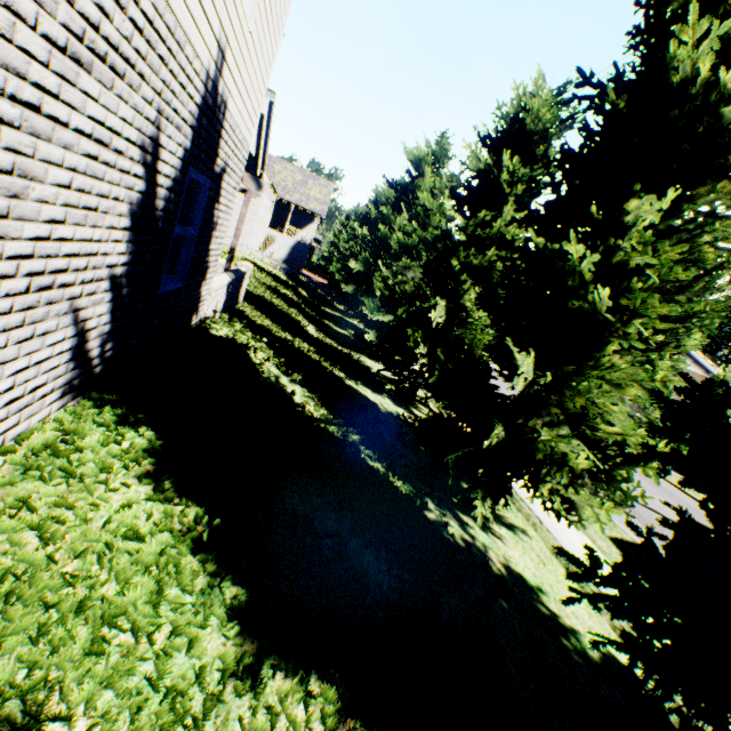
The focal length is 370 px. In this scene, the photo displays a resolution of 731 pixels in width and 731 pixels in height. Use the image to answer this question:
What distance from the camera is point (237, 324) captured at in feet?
26.0

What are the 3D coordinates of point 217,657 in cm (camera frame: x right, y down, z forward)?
(-90, 178, 222)

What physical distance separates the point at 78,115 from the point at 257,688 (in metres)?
3.64

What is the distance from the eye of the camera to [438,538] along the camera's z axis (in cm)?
515

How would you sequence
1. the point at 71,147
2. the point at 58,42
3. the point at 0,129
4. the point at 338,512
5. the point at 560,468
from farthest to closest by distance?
the point at 560,468, the point at 338,512, the point at 71,147, the point at 58,42, the point at 0,129

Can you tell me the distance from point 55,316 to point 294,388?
15.5ft

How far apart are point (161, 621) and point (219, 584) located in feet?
1.70

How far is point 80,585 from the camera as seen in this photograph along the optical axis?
2.00 metres

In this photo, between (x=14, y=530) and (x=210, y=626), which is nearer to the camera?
(x=14, y=530)

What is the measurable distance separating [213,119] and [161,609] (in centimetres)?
517

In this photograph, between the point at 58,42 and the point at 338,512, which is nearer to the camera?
the point at 58,42

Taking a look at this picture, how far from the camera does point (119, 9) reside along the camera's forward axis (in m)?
2.33

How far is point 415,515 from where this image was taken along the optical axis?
5.33 m

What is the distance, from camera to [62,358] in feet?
9.86

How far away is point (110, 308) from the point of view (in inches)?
140

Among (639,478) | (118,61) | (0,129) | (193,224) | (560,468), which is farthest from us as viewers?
(639,478)

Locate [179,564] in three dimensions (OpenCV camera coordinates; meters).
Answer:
(-1.15, 1.24, 2.27)

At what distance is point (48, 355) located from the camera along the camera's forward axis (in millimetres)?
2811

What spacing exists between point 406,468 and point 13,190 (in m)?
6.59

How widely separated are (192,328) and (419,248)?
11.8 meters

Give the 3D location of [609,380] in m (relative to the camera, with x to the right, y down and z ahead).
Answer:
(4.12, 0.26, 6.18)

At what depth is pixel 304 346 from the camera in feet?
41.2

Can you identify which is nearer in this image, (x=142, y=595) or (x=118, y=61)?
(x=142, y=595)
